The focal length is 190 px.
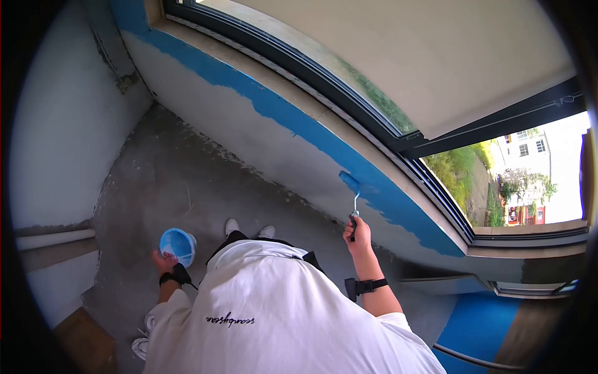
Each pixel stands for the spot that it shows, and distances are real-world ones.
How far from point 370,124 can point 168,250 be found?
934 mm

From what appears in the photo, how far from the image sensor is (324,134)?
0.58m

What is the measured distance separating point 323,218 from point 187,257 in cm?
110.9

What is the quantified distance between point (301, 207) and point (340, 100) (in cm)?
112.6

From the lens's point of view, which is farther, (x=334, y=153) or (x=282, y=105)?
(x=334, y=153)

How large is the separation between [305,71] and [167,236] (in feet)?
2.77

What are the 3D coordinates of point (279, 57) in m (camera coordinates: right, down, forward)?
(-0.064, -0.336, 0.460)

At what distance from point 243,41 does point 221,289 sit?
2.002ft

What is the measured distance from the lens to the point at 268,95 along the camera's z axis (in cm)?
52.7

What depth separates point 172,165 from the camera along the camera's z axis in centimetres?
120.8

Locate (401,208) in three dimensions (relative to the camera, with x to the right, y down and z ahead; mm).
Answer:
(428, 132, 738)

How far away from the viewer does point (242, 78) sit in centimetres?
49.8

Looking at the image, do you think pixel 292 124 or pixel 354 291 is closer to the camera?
pixel 354 291

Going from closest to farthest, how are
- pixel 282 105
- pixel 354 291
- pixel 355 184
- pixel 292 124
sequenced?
pixel 354 291, pixel 282 105, pixel 292 124, pixel 355 184

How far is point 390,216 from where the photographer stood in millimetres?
892

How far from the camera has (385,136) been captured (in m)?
0.55

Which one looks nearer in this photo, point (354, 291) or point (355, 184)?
point (354, 291)

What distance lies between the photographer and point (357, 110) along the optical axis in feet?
1.70

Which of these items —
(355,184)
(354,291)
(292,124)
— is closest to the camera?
(354,291)

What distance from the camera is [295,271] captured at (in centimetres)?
35.7

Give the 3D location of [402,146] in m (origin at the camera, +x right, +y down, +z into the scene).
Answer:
(0.323, -0.101, 0.551)

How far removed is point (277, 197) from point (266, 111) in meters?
0.96

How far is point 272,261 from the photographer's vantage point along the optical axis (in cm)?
37.6
